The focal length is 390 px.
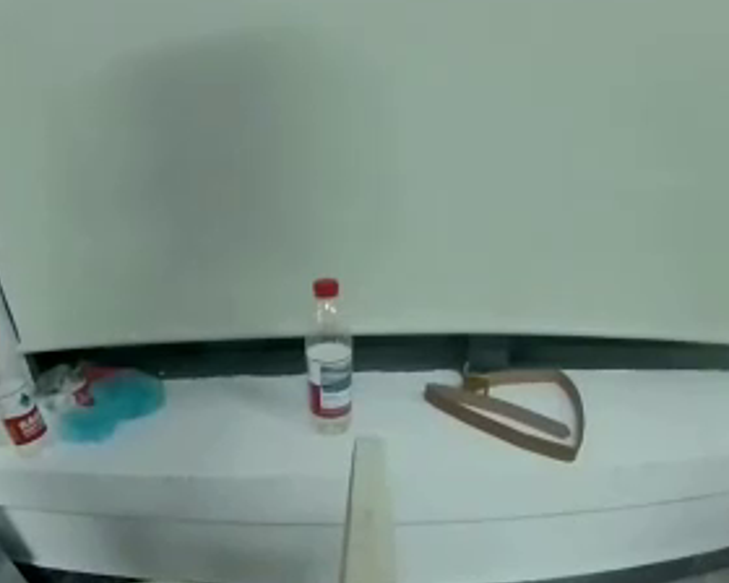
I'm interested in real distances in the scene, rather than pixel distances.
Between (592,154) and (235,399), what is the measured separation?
0.69 meters

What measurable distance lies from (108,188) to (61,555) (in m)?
0.68

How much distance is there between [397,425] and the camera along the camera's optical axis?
579 millimetres

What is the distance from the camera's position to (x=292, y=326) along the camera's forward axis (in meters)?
0.63

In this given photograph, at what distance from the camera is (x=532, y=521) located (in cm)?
51.8

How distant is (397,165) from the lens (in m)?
0.58

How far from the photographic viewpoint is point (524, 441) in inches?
20.77

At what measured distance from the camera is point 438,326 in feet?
2.11

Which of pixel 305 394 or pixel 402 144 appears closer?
pixel 402 144

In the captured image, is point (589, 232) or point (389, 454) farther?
point (589, 232)

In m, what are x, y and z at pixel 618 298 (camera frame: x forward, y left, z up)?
(0.653, -0.435, 0.009)

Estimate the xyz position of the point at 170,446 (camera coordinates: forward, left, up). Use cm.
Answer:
(50.9, 29.1, -22.4)

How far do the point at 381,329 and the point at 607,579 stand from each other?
2.186 ft

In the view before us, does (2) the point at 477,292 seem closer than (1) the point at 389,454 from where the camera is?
No

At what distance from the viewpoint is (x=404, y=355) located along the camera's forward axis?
29.30 inches

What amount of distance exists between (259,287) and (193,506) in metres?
0.35

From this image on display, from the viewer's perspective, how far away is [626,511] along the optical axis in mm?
531

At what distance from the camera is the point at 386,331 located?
64.0 cm

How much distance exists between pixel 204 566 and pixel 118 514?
0.578ft

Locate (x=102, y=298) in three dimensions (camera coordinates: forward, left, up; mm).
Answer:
(587, 439, 11)

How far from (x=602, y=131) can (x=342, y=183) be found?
399 mm
